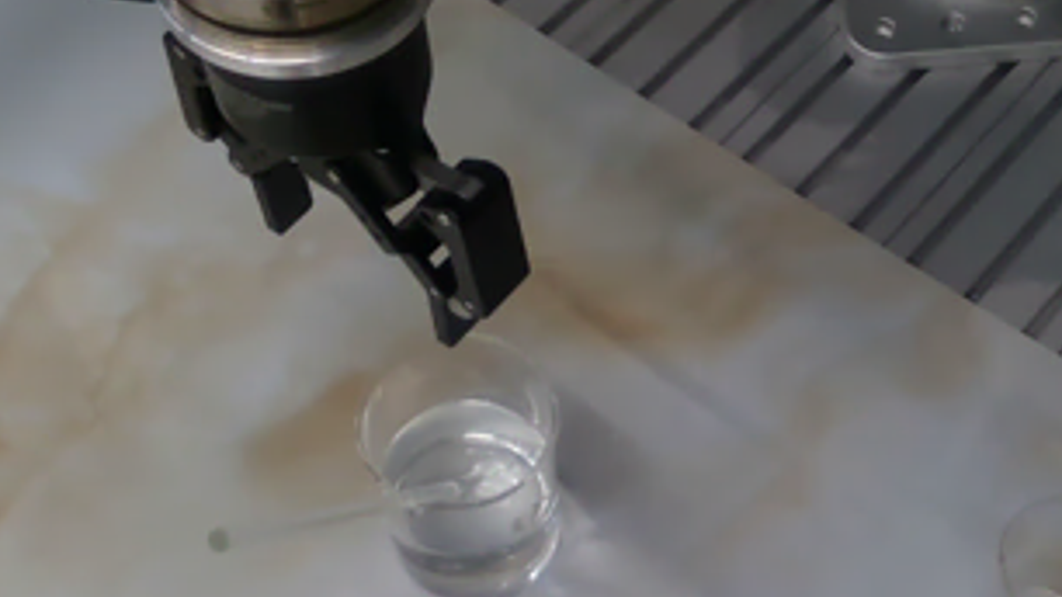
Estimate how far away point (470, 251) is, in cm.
55.5
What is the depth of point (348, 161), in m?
0.562
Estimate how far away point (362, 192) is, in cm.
56.5
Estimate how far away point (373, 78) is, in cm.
51.3
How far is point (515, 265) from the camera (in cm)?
58.2
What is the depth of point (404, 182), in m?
0.552
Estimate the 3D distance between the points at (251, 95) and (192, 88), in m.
0.101
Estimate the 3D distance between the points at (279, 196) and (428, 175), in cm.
12.2
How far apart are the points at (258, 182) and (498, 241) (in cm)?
12.4
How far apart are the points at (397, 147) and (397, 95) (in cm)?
2.2
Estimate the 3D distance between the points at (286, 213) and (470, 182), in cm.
14.2
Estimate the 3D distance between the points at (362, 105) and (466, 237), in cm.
5.8
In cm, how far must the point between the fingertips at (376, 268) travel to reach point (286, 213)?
4.4
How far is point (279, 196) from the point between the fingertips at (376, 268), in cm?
4.8
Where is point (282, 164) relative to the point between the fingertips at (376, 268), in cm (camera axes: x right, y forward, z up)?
-3.4, -1.5, 4.0
